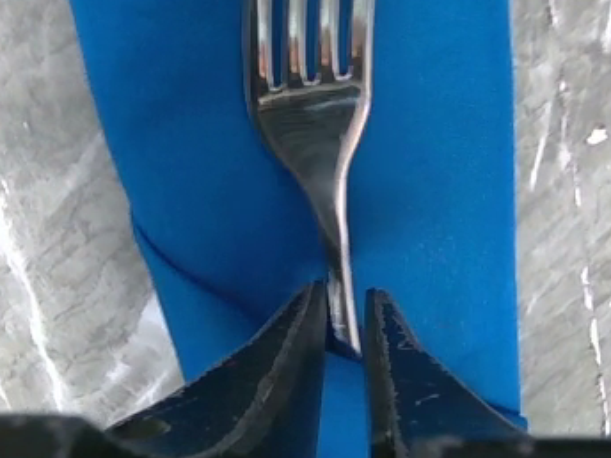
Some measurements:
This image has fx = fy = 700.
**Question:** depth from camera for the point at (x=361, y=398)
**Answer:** Approx. 170 millimeters.

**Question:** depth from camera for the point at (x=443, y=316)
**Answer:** Approx. 177 millimeters.

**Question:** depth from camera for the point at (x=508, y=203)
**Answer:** Approx. 171 millimeters.

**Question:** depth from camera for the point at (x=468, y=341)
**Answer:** Approx. 183 millimeters.

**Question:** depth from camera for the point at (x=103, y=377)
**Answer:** Approx. 170 millimeters.

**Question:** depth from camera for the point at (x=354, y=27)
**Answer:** Approx. 137 millimeters.

